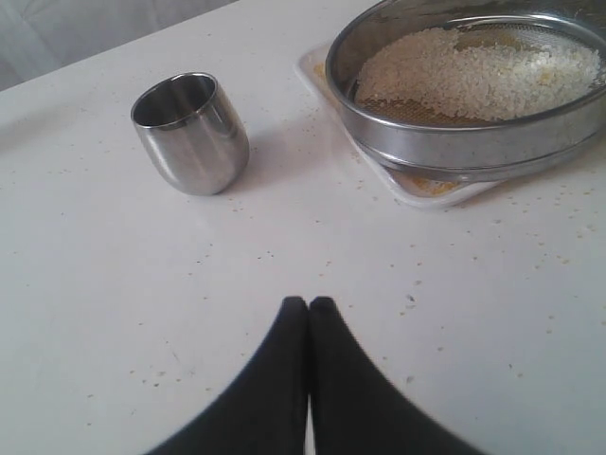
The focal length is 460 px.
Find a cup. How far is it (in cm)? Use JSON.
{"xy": [188, 133], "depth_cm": 32.0}
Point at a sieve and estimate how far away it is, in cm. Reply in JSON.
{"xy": [454, 143], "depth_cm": 26.7}
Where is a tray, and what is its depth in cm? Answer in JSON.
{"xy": [417, 189], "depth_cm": 31.9}
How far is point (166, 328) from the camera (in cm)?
29.4
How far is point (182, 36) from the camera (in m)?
0.615
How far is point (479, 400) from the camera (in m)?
0.219
